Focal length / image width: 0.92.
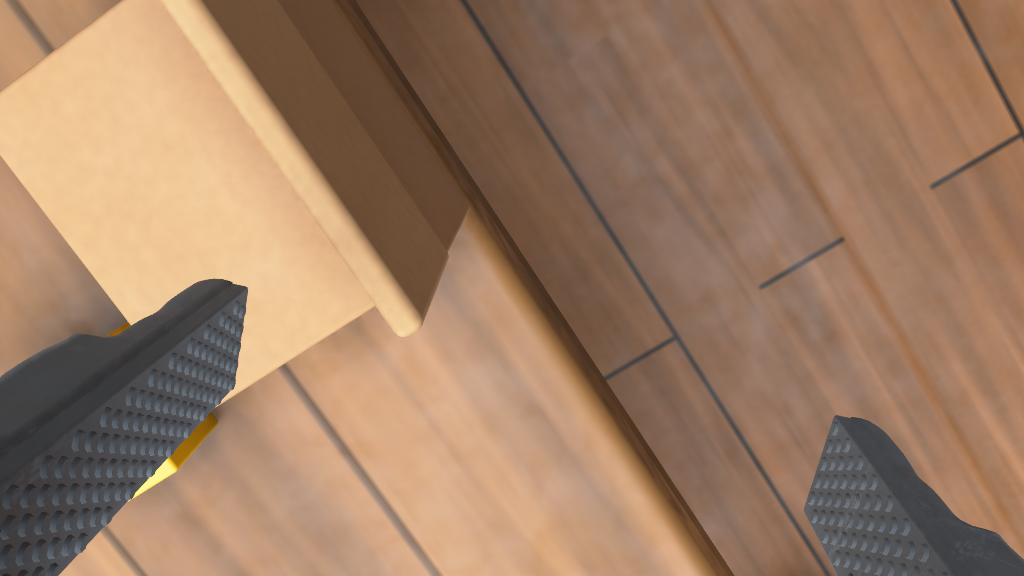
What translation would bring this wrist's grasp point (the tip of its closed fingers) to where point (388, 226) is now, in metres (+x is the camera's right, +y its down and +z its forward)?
(-0.036, -0.041, 0.037)

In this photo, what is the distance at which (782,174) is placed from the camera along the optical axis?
1159 millimetres

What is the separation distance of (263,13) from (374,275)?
0.086m

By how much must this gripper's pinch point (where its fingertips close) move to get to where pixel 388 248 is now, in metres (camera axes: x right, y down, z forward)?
(-0.034, -0.034, 0.024)

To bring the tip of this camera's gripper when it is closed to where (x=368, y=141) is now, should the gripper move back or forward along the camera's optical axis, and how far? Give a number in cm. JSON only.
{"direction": "forward", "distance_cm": 7.5}

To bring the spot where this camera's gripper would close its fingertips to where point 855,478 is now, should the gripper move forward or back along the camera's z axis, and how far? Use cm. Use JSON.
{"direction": "back", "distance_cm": 2.2}

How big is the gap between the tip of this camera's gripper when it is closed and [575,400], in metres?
0.212

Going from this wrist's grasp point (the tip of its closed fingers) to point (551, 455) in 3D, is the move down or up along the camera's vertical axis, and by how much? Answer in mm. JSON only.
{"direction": "down", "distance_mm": 51}

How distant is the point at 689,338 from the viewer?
1.218 metres

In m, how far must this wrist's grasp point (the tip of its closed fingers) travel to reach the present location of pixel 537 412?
0.213

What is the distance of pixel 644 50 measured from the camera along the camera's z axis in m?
1.129

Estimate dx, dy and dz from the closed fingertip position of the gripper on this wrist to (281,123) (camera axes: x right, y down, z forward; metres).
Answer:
(-0.056, -0.062, 0.005)

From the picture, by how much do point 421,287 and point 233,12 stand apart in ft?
0.262

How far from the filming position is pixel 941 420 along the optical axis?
1231mm

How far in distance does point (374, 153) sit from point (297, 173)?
0.068 m

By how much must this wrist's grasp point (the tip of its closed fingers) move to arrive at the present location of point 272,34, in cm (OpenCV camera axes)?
(-6.7, -9.1, 4.2)

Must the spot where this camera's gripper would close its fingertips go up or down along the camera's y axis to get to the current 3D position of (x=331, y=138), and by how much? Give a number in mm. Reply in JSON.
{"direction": "up", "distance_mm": 63}

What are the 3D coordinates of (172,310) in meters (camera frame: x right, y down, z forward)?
(-0.064, 0.004, 0.179)

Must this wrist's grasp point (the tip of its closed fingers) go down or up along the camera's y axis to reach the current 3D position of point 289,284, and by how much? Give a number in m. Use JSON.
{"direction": "up", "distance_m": 0.026}

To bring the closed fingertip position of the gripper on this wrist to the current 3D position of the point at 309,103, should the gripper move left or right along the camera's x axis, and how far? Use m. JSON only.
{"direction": "left", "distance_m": 0.056}
